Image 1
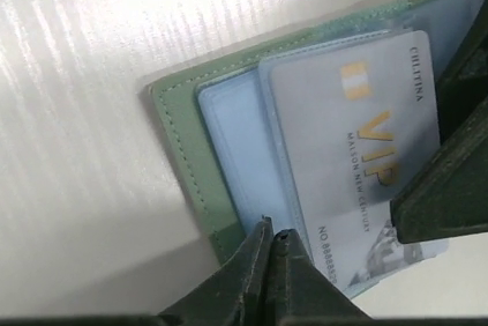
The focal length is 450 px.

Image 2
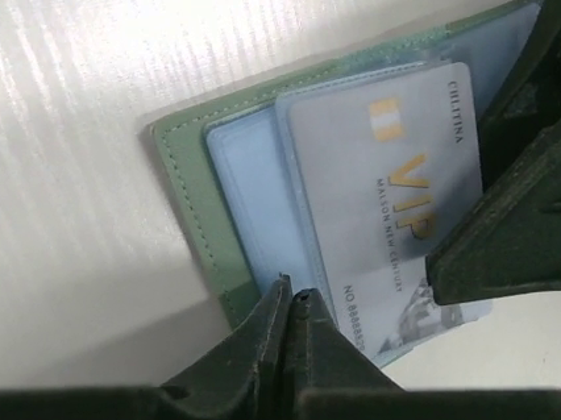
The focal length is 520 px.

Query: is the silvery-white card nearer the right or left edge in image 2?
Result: right
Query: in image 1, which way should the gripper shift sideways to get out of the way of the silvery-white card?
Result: left
